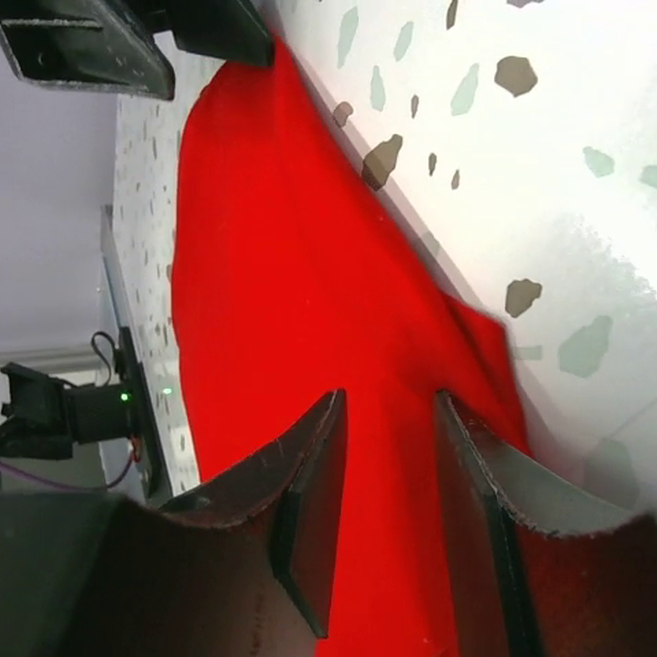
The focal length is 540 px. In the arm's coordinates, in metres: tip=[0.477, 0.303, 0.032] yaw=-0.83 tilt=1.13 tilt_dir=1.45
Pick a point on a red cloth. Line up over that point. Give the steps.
Red cloth: pixel (304, 294)
Where the gripper would land: (422, 396)
Gap right in the picture ≈ -0.073 m
Gap up in the picture ≈ 0.026 m
Picture right, in the arm's axes = (cos(yaw), sin(yaw)) = (cos(-0.83), sin(-0.83)) = (0.675, -0.738)
Picture up, in the arm's axes = (-sin(yaw), cos(yaw)) = (0.738, 0.675)
Move = gap right · picture right + gap up · picture up = -0.073 · (0.675, -0.738) + 0.026 · (0.738, 0.675) = (-0.030, 0.071) m
Target = tip + move = (0.477, 0.303) + (-0.030, 0.071) = (0.447, 0.374) m
Length of the move = √((-0.030)² + 0.071²) = 0.077 m
Lined up before moving (within 0.02 m)? 0.077 ≥ 0.02, so no
